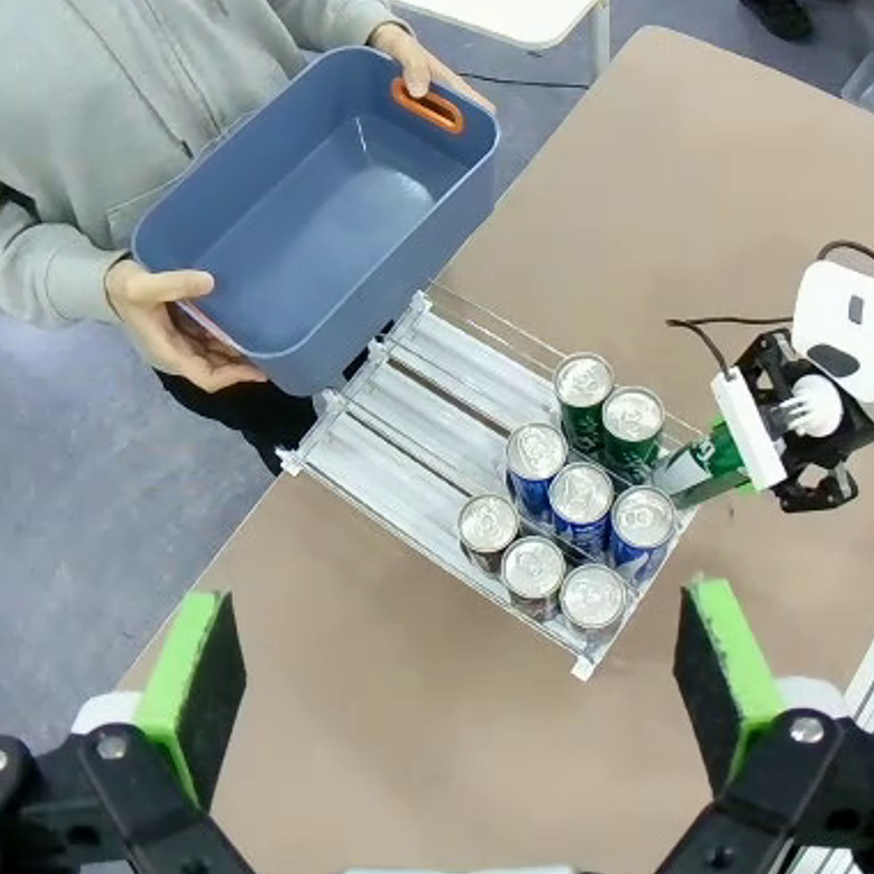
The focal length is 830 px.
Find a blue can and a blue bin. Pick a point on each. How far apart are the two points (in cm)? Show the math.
Blue can: pixel (537, 451), depth ≈ 67.7 cm
Blue bin: pixel (336, 201), depth ≈ 76.1 cm
Gap in the image plane ≈ 28.5 cm
Depth gap = 76.1 - 67.7 = 8.4 cm
Distance = sqrt(gap in the image plane^2 + depth gap^2) = sqrt(28.5^2 + 8.4^2) = 29.7 cm
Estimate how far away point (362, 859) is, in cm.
65.9
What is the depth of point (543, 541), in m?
0.66
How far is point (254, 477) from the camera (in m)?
1.83
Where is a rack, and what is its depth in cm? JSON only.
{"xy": [408, 440], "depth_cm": 84.4}
